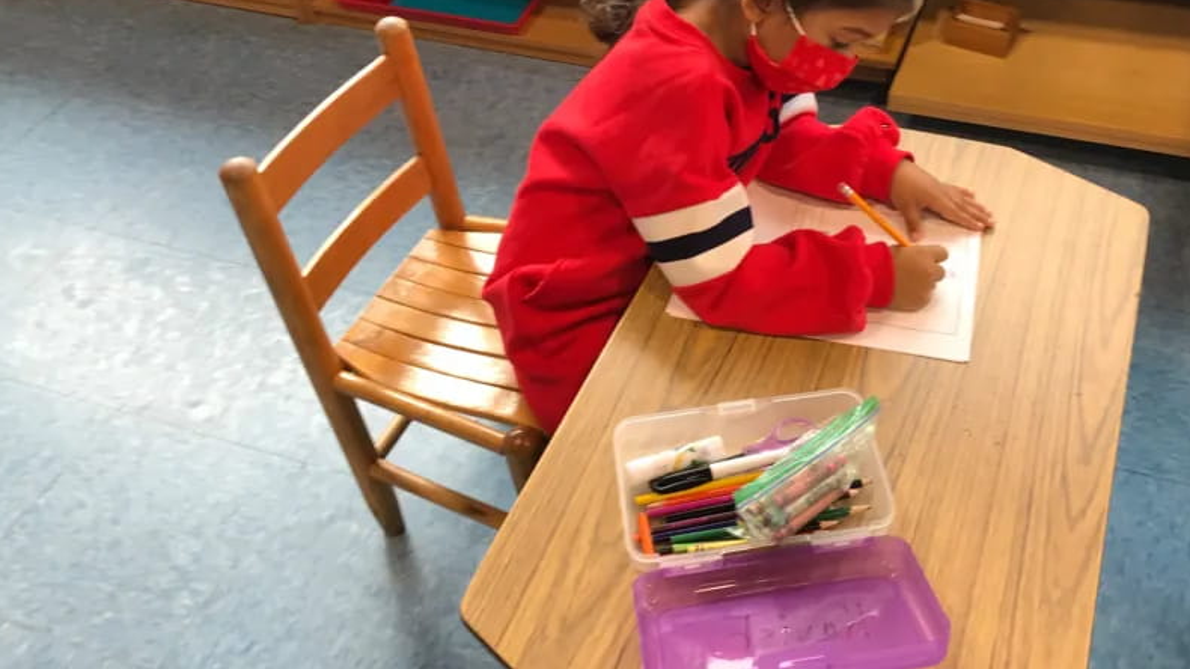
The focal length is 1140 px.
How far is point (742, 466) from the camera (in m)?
1.019
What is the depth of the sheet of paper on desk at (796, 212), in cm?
115.5
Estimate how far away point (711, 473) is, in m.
0.949
